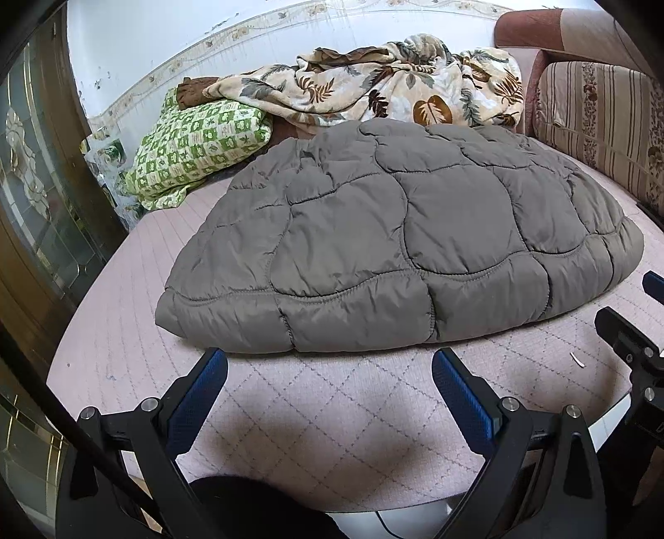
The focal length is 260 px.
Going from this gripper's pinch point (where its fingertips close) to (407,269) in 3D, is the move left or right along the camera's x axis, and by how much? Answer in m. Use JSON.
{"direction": "right", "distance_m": 0.049}

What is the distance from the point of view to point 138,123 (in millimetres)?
741

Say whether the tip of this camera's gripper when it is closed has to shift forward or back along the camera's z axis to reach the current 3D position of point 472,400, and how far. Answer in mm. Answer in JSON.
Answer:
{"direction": "back", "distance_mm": 60}

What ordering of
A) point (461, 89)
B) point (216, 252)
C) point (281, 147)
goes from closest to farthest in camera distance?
point (216, 252), point (281, 147), point (461, 89)

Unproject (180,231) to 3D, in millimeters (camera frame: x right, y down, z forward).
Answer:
(-335, -101, 495)

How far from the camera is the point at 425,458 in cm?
13.2

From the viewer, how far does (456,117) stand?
52.2 cm

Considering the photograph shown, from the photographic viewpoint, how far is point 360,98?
55.9 centimetres

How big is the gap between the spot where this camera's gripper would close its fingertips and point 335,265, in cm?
5.2

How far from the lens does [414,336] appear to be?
16.5cm

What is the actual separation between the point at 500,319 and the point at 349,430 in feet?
0.434

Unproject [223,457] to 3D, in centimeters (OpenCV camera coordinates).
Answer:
(-8.8, 14.7, 15.7)

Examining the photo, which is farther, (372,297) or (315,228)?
(315,228)

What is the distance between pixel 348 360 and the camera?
196 millimetres

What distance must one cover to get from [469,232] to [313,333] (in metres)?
0.125

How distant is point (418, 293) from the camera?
152 mm

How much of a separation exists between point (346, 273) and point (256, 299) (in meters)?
0.064

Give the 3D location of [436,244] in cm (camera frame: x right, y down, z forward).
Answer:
(6.9, -2.1, 15.5)

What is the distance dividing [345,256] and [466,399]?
112mm

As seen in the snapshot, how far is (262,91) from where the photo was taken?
1.688 ft

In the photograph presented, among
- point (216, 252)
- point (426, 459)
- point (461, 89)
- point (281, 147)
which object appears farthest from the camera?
point (461, 89)

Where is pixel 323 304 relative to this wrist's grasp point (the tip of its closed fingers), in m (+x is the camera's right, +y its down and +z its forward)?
(-0.004, -0.018, 0.031)

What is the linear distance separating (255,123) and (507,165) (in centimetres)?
56.3

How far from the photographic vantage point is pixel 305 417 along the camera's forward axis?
17.0 centimetres

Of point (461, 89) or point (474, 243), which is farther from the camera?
point (461, 89)

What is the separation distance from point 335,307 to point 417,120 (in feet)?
2.092

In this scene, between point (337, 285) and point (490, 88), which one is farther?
point (490, 88)
